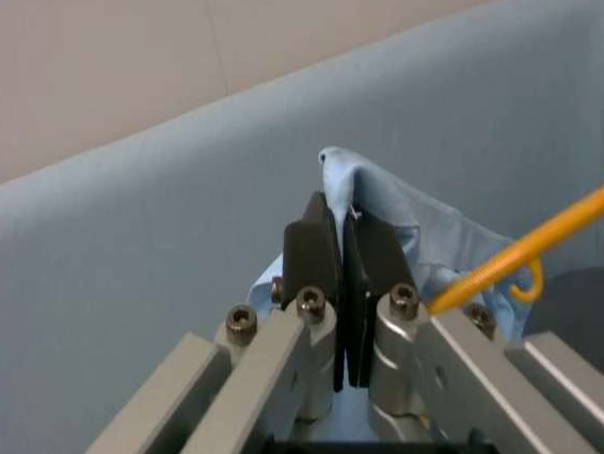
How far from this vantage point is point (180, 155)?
449 millimetres

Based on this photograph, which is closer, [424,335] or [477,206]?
[424,335]

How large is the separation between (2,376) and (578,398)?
62.2 cm

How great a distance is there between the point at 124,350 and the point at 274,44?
0.410 m

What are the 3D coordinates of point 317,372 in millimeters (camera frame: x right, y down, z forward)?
(4, 29, 92)

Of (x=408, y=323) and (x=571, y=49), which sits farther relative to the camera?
(x=571, y=49)

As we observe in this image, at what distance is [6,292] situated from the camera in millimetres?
435

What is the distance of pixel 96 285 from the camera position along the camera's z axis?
46.2cm

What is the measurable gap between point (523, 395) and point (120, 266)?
19.36 inches

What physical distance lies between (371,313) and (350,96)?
0.412m

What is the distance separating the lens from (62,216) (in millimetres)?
431

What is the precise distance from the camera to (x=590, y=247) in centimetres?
63.3

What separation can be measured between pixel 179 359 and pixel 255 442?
0.074ft

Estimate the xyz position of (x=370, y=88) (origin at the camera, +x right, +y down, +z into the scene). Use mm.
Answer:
(96, -146, 482)

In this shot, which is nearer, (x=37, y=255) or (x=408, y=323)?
(x=408, y=323)

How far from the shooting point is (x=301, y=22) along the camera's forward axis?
20.71 inches

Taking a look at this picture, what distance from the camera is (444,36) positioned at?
49.5 cm

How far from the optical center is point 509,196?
0.585 m

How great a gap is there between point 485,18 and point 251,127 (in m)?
0.365

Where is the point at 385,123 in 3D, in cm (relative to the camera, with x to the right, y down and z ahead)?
(12.0, -11.2, 49.9)

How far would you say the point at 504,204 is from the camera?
58.7cm
